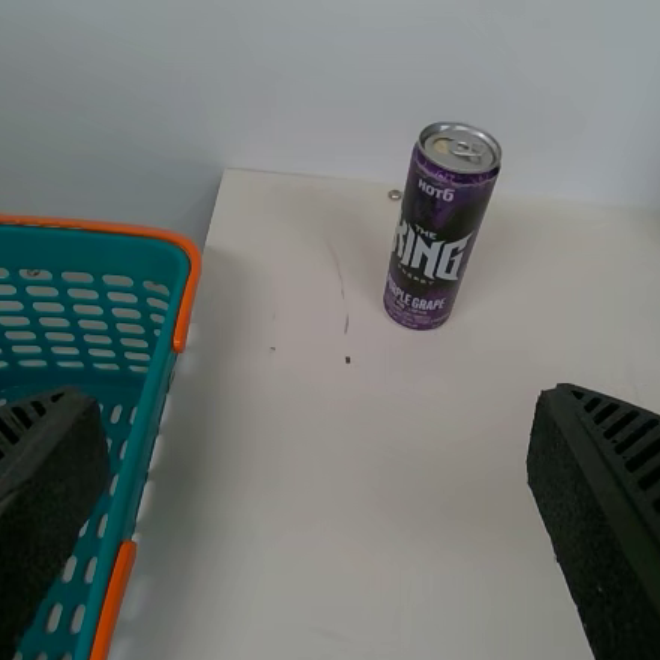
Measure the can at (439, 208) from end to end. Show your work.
Physical size ≈ 15.3 cm
Opposite edges: (401, 323), (467, 126)
Apparent size = sqrt((467 - 401)^2 + (323 - 126)^2) = 208 px
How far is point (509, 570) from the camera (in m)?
0.361
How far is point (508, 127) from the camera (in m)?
0.531
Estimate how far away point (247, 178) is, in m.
0.564
